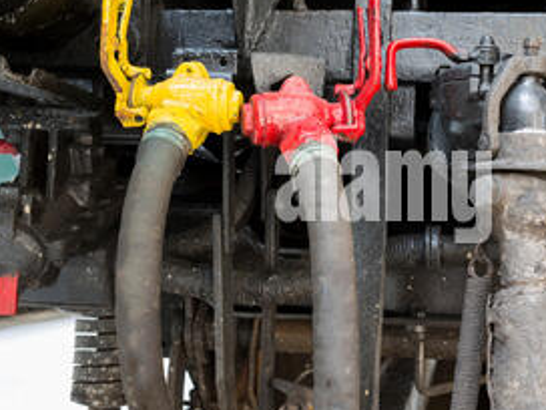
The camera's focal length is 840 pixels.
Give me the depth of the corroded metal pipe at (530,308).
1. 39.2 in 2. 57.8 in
1
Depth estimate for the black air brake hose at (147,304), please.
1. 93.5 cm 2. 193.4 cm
1
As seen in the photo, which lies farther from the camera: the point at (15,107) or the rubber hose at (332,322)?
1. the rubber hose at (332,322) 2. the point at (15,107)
2
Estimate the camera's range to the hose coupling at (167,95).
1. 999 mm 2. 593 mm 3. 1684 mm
1
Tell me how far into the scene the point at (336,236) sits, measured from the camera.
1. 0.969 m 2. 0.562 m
1
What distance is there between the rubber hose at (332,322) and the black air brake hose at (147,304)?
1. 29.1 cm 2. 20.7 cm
2
